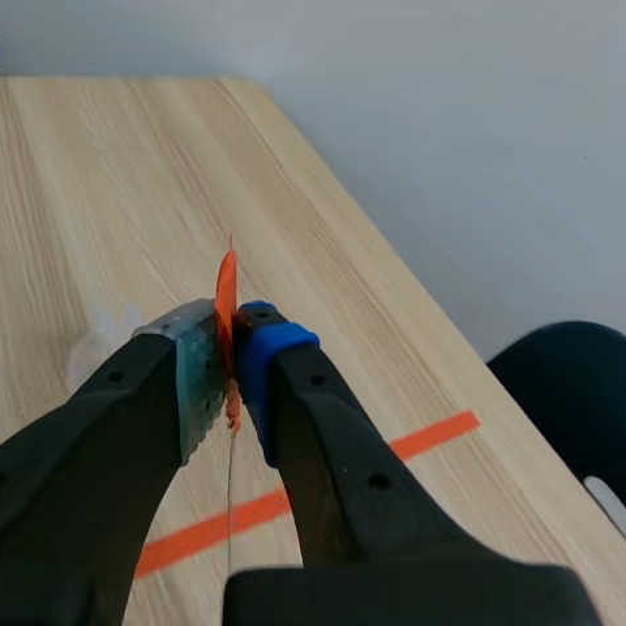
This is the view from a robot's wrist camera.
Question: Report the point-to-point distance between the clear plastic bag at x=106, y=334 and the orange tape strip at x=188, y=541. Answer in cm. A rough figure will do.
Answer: 20

